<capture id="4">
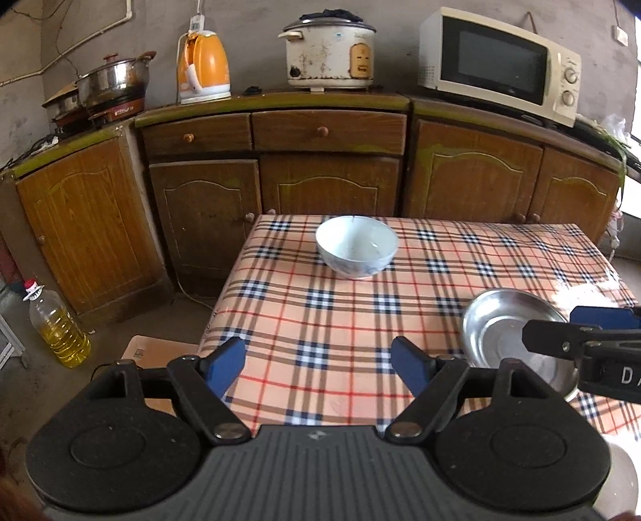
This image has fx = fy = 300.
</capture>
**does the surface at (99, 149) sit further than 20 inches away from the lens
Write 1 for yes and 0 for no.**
1

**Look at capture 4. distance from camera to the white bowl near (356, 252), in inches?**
20.2 inches

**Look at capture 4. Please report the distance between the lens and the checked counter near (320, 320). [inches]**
16.3 inches

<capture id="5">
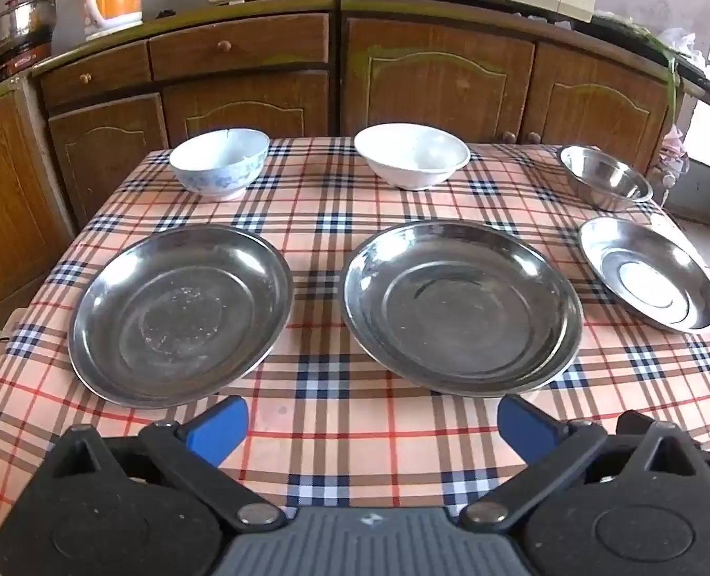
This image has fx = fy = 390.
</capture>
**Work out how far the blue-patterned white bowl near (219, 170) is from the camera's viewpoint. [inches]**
16.1 inches

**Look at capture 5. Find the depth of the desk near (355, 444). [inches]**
10.0 inches

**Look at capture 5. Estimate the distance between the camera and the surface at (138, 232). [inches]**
16.8 inches

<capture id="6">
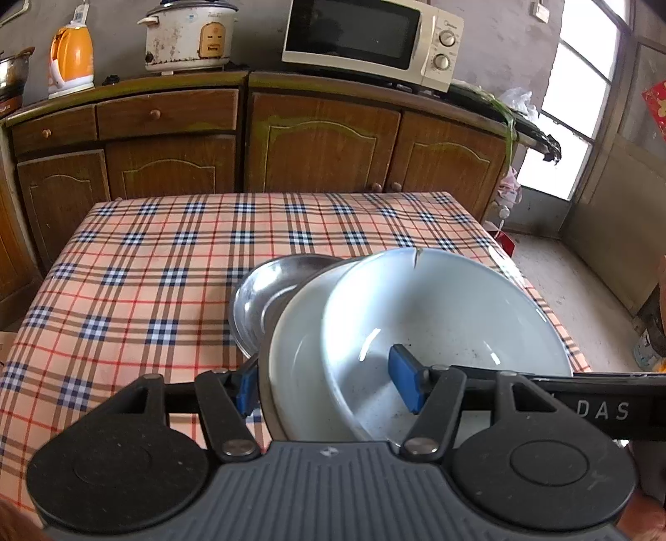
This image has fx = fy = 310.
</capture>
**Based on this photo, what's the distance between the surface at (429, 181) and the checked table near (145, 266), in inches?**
29.6 inches

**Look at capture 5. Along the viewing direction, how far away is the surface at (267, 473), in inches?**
9.3 inches

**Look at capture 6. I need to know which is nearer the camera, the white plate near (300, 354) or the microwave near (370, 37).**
the white plate

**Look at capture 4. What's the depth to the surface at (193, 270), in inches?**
39.7 inches

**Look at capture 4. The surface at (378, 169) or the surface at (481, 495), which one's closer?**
the surface at (481, 495)

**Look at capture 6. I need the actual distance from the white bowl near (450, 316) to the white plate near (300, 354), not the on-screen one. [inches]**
4.0 inches

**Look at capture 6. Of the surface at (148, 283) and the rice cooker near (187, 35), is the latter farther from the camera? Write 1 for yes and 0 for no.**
1

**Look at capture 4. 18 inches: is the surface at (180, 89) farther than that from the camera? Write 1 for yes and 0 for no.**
1

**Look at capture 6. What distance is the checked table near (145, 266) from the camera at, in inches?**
16.6 inches

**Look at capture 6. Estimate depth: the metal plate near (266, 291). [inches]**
16.3 inches

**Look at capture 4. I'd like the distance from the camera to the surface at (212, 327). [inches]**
15.7 inches

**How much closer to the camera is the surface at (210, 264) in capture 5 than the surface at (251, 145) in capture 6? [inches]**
12.1 inches

